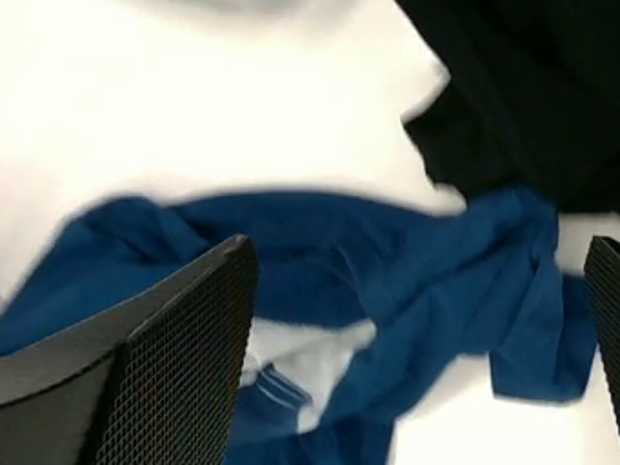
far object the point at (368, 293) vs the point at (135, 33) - The point at (135, 33)
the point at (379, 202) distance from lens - 0.559 meters
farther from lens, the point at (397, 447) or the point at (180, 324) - The point at (397, 447)
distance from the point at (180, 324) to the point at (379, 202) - 0.455 meters
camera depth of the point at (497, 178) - 0.473 meters
